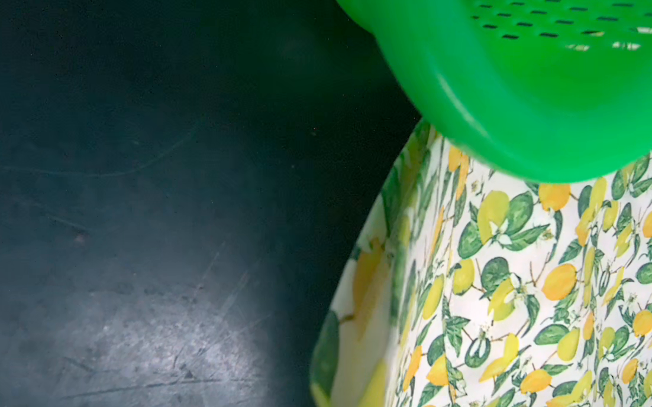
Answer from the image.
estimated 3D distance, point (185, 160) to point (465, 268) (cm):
14
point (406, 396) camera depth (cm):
19
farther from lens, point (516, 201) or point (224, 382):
point (516, 201)
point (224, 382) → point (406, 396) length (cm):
9
